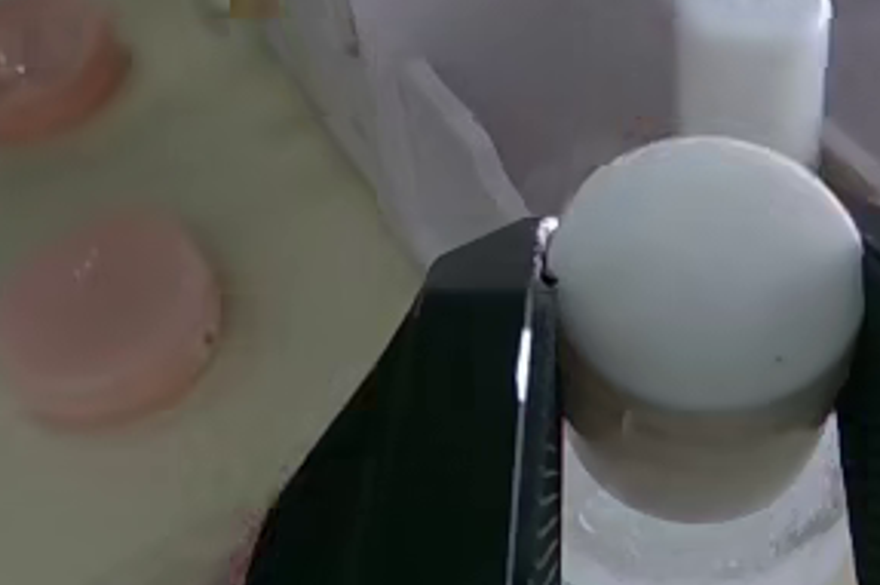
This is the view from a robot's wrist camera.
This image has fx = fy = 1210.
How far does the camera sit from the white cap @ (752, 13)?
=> Around 182 mm.
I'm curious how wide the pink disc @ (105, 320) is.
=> Around 51 mm.
